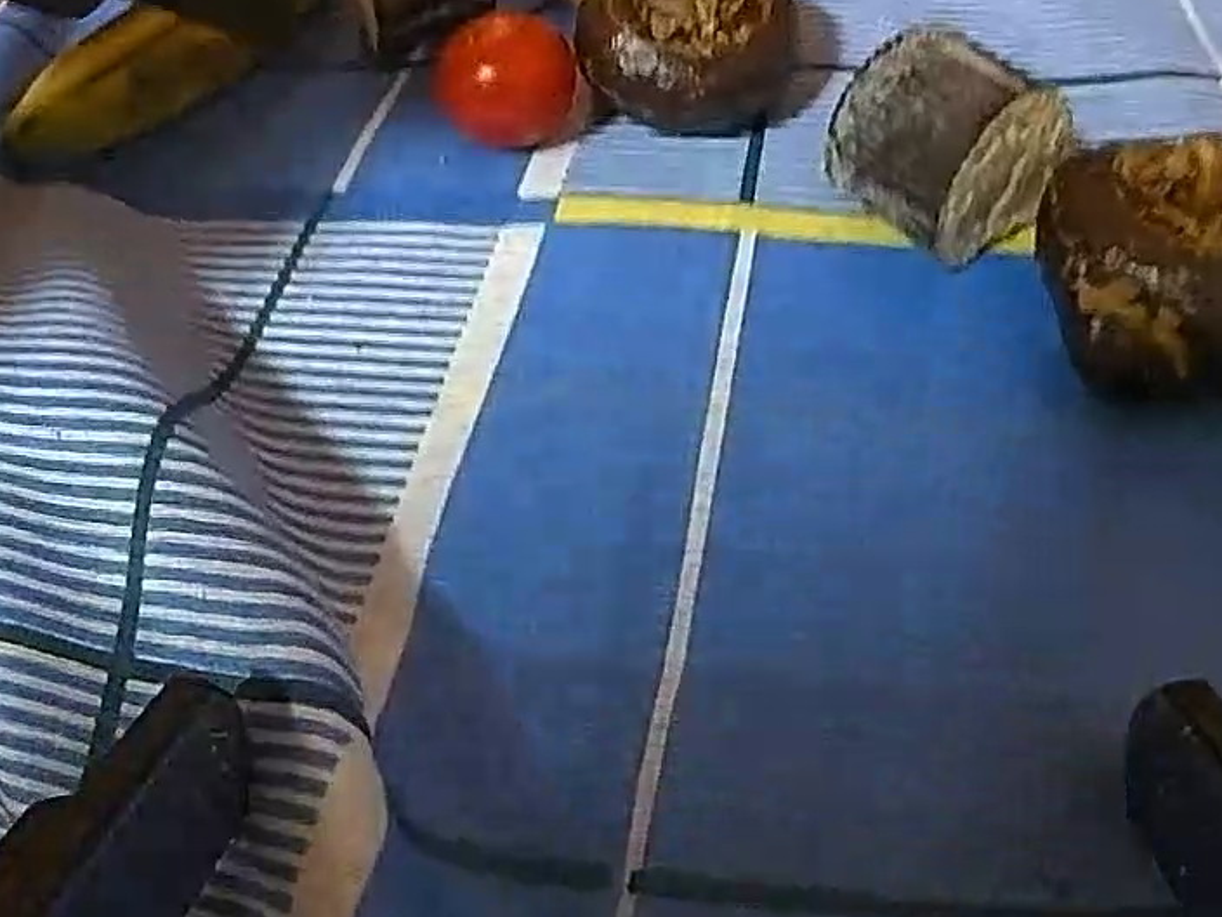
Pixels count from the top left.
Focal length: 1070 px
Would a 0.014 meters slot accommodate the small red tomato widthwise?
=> no
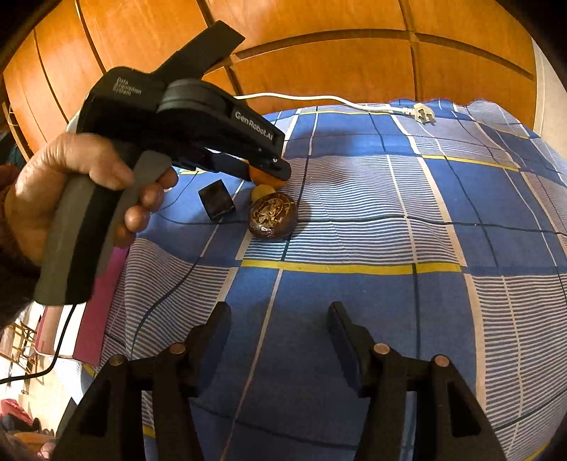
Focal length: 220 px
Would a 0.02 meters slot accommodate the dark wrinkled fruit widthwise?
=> no
